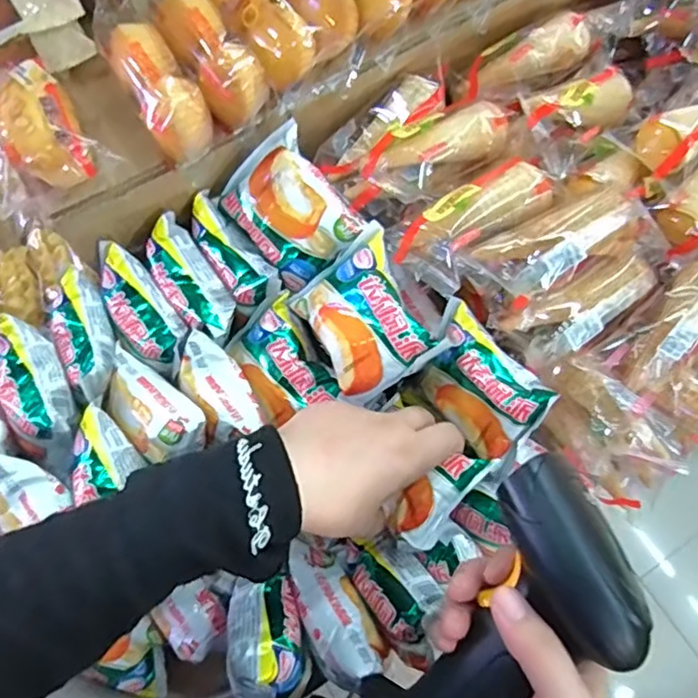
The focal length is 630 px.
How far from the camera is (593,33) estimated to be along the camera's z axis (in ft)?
1.588

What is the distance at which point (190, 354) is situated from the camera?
397 millimetres

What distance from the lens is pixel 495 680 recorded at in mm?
279

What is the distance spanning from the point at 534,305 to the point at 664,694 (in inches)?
50.76

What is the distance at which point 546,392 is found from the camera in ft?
1.190

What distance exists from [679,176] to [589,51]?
0.131 meters

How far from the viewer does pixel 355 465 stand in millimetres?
314

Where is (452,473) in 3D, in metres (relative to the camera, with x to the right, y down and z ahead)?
(0.061, 0.073, 0.369)

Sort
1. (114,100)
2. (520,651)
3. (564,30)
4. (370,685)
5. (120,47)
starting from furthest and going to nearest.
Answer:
1. (564,30)
2. (114,100)
3. (120,47)
4. (370,685)
5. (520,651)

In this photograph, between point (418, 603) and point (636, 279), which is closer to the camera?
point (418, 603)

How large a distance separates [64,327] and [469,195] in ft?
0.907

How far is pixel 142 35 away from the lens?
383 mm

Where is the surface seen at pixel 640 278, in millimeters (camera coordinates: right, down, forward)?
(189, -46, 406)

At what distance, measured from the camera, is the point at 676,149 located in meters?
0.419

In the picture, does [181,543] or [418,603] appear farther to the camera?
[418,603]

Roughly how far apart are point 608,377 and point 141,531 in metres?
0.286

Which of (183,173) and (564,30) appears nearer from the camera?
(183,173)

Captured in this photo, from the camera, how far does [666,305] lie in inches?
16.00

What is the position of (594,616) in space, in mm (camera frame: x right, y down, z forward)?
(103, 112, 261)

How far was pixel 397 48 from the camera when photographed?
437mm

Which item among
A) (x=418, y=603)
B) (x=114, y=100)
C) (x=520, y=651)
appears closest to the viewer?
(x=520, y=651)

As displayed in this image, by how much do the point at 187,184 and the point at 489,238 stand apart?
0.202 meters

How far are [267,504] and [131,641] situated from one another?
200 millimetres
